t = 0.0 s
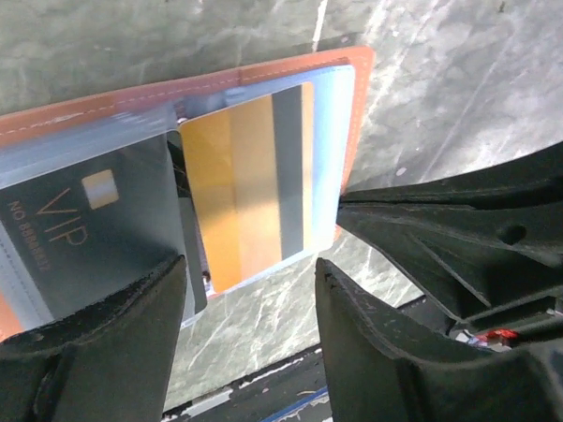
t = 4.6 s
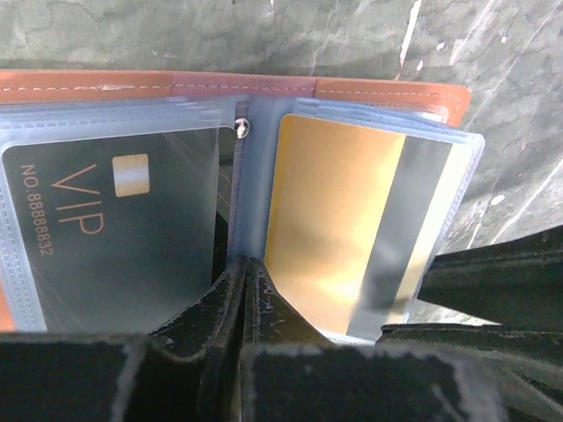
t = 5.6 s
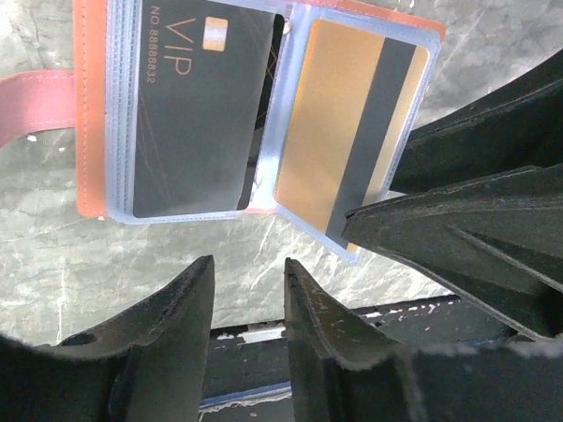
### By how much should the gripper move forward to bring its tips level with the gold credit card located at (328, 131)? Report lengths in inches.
The gold credit card located at (328, 131): 2.1 inches.

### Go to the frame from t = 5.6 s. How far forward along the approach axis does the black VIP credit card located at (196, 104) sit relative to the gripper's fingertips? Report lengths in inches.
2.0 inches in the pointing direction.

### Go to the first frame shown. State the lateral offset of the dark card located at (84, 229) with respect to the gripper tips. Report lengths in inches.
1.8 inches left or so.

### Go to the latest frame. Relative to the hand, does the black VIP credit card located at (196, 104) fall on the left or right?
I'd say left.

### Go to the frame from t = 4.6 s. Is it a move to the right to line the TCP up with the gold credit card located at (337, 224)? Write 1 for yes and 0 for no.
1

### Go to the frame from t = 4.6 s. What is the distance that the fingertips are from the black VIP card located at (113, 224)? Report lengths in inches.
approx 2.3 inches

